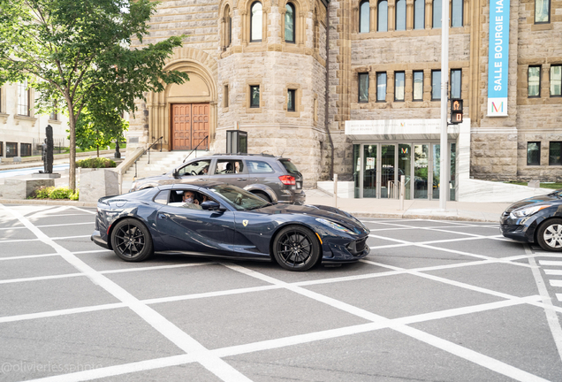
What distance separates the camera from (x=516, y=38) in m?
26.3

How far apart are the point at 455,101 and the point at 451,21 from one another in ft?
44.6

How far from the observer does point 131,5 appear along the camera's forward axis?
799 inches

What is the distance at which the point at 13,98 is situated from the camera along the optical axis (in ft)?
163

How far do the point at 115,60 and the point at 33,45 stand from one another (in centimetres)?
348

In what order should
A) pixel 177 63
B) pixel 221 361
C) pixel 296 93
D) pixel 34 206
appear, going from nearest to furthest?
1. pixel 221 361
2. pixel 34 206
3. pixel 296 93
4. pixel 177 63

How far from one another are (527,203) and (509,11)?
64.4 ft

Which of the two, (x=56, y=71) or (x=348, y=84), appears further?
(x=348, y=84)

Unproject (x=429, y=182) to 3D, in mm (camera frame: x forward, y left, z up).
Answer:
(25891, -7341, 414)

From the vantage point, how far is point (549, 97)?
26.6 metres

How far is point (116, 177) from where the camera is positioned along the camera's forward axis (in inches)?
792

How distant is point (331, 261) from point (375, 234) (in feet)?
14.5

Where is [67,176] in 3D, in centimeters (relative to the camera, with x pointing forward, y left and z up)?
(3219, 1308, 89)

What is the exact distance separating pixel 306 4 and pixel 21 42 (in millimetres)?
12870

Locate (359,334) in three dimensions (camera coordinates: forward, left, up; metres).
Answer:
(4.74, -0.71, -1.30)

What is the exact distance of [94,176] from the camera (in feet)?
63.8

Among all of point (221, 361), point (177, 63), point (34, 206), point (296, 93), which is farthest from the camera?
point (177, 63)

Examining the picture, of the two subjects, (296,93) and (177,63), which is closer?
(296,93)

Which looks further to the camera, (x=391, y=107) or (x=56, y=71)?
(x=391, y=107)

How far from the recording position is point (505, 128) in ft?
86.9

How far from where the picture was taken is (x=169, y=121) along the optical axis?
3033 centimetres

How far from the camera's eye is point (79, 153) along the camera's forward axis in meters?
50.9

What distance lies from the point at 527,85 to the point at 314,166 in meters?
11.7
